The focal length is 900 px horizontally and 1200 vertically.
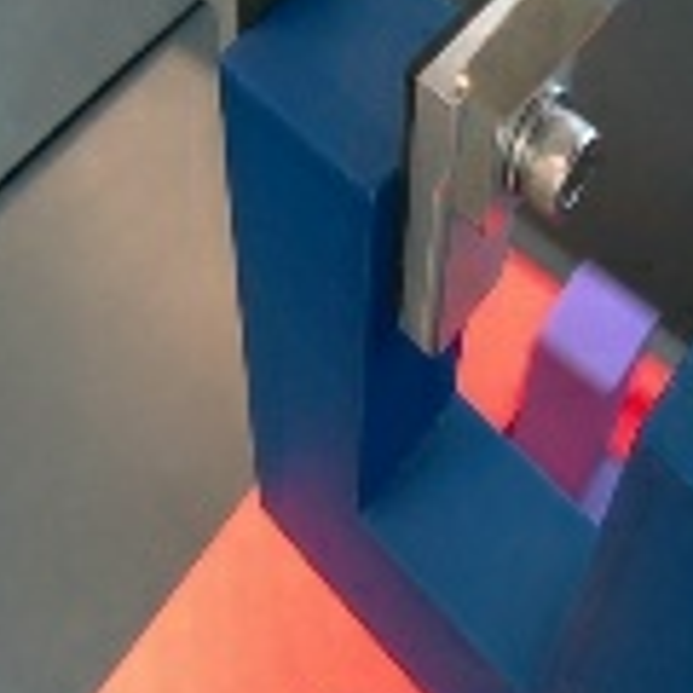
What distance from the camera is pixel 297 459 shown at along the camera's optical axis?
187mm

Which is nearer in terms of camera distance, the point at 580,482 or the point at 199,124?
the point at 580,482

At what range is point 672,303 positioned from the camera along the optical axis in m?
0.450

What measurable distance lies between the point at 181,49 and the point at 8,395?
0.642 ft

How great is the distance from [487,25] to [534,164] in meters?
0.015

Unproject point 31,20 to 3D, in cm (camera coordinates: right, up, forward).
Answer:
(-17.1, 13.3, 48.7)

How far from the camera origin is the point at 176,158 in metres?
0.491

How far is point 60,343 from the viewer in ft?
1.422

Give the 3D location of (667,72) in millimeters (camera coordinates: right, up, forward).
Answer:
(141, 90, 404)

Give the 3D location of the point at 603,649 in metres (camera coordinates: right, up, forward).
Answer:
(0.039, -0.035, 0.137)

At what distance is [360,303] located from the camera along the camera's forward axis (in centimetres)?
14.0

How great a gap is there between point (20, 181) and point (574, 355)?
0.316 meters

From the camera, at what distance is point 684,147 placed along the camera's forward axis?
0.413 metres

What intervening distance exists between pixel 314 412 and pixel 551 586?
52mm

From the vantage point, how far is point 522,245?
0.475m

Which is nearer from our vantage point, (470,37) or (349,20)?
(470,37)

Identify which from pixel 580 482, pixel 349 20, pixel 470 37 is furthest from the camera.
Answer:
pixel 580 482

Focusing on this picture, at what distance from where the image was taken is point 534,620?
0.171m

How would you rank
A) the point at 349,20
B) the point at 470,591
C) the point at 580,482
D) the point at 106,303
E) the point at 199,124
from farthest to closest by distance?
the point at 199,124, the point at 106,303, the point at 580,482, the point at 470,591, the point at 349,20

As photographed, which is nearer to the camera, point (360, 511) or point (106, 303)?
point (360, 511)

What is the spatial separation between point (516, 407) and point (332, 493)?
16.7 centimetres

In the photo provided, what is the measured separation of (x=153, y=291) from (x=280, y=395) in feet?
0.937

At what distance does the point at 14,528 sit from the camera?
1.275 feet
